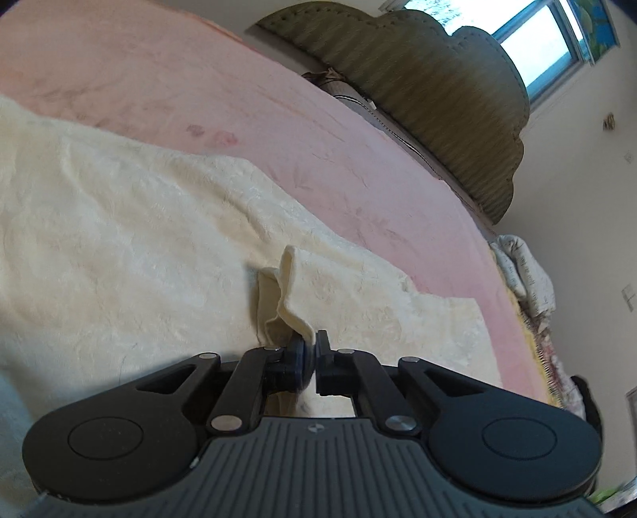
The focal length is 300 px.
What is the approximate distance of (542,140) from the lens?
1.447m

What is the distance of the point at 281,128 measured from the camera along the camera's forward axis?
11.90 inches

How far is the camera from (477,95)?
1.242m

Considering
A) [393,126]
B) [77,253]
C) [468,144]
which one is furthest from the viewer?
[468,144]

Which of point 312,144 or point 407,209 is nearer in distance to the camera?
point 312,144

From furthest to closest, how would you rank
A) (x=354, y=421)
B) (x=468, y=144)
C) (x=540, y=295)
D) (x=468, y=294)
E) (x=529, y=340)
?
(x=468, y=144), (x=540, y=295), (x=529, y=340), (x=468, y=294), (x=354, y=421)

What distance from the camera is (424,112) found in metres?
1.332

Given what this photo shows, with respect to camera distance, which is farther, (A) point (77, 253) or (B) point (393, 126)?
(B) point (393, 126)

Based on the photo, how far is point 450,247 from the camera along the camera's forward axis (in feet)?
1.561

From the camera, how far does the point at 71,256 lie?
3.72 inches

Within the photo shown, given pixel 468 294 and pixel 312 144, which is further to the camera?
pixel 468 294

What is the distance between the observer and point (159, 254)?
12.8 centimetres

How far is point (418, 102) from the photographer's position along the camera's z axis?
1.284 metres

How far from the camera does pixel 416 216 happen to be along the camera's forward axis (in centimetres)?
43.5

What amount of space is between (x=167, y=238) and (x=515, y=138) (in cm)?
203.8

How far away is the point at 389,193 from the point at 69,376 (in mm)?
420

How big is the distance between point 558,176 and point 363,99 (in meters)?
1.758

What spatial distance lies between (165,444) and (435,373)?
80 mm

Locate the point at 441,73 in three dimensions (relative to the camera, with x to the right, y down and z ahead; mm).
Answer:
(620, -955, 1152)

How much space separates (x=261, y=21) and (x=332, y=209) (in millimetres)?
1180

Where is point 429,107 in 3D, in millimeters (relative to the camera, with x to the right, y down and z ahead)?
(591, -825, 1310)

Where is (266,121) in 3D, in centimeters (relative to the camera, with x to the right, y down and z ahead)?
(-5.3, -15.5, 29.0)

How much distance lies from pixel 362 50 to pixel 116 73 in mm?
1258
